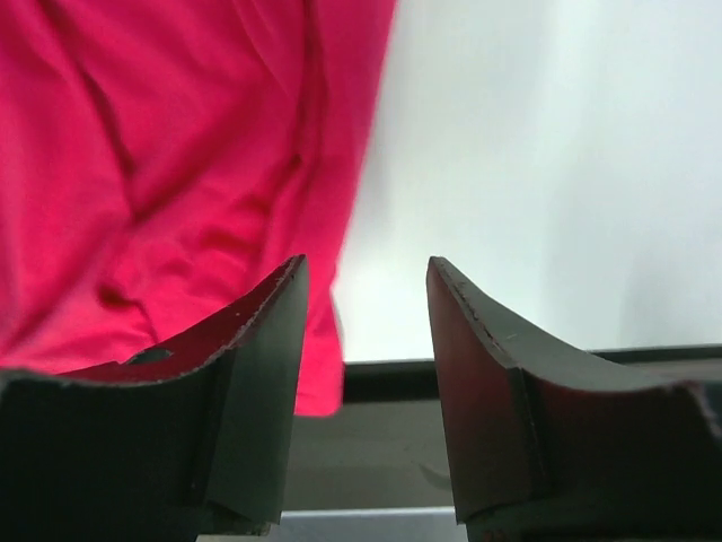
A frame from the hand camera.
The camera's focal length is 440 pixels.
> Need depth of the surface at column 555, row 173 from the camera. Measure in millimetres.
Approx. 221 millimetres.
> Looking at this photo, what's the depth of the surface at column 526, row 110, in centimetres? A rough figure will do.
Approx. 21 centimetres.
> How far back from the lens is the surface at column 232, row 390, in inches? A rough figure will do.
Approx. 3 inches.
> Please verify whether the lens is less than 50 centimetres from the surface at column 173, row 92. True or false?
True.
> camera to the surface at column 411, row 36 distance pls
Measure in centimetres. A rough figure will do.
Approx. 20 centimetres.
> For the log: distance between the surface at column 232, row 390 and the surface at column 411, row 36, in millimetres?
Approx. 176 millimetres.
